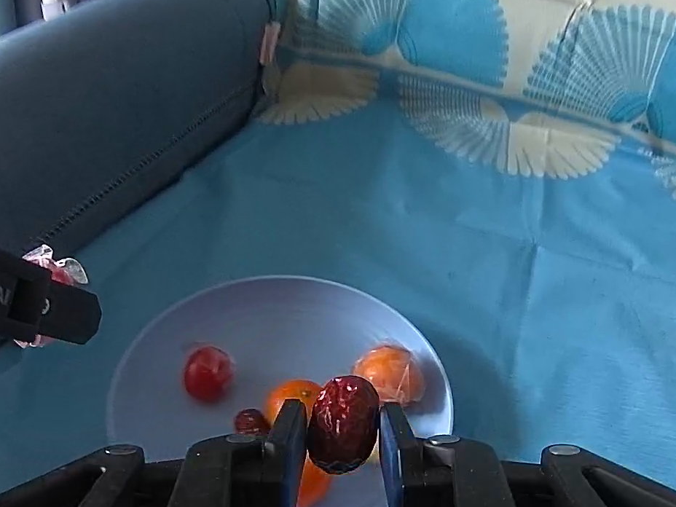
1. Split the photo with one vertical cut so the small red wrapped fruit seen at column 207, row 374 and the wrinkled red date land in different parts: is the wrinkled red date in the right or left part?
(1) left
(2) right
2
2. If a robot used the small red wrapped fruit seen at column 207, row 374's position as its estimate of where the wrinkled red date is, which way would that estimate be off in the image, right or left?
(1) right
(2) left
2
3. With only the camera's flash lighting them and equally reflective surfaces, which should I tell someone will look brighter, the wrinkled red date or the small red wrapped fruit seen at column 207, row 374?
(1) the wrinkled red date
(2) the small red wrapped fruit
1
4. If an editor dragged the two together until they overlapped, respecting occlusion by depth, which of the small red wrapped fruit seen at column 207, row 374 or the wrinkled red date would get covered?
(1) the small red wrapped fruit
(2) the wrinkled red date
1
